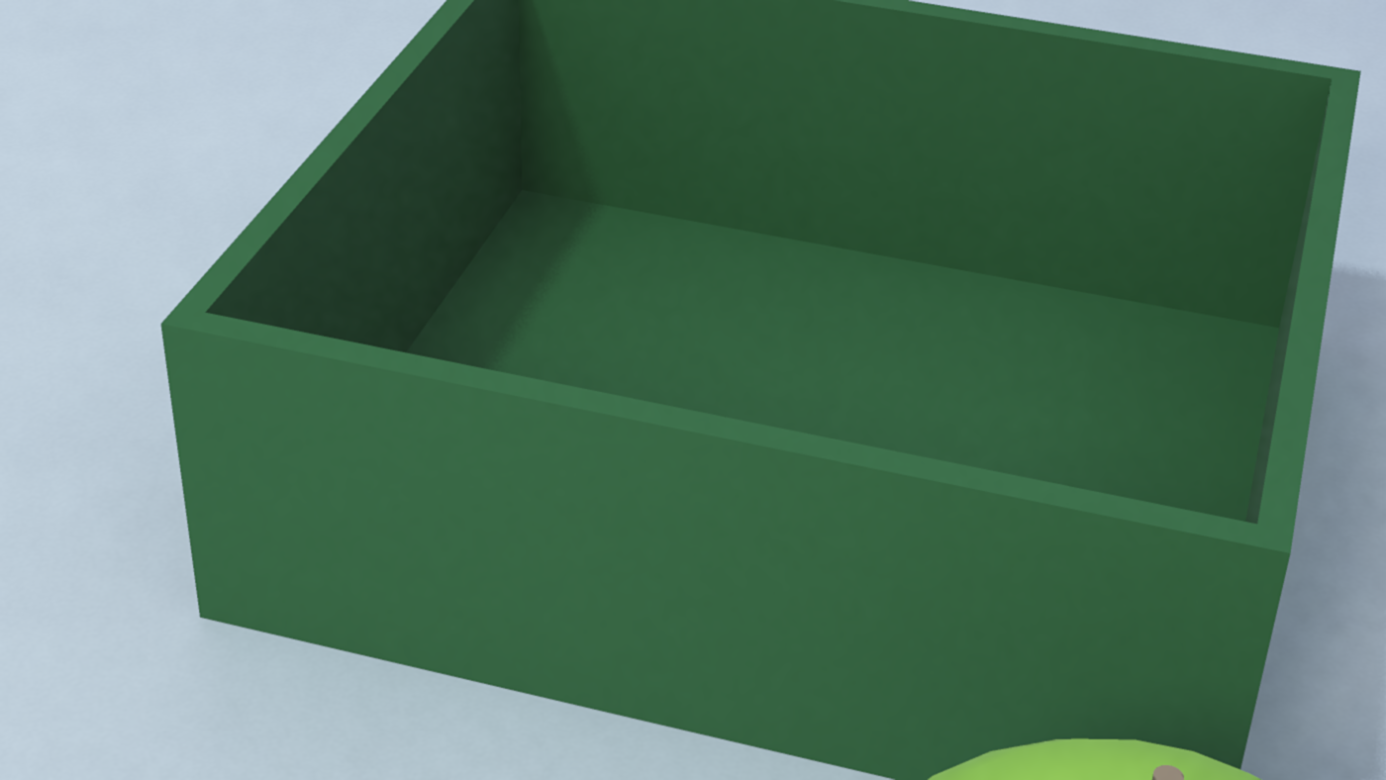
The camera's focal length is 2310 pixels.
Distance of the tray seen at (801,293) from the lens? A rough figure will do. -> about 36 centimetres
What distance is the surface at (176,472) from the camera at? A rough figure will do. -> about 33 centimetres
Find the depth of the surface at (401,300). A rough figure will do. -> about 34 centimetres
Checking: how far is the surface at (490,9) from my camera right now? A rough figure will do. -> about 35 centimetres
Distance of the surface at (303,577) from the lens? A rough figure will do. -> about 29 centimetres
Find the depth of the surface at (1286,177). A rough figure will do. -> about 34 centimetres
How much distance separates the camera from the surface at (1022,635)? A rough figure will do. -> about 26 centimetres
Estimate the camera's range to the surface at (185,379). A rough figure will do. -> about 28 centimetres
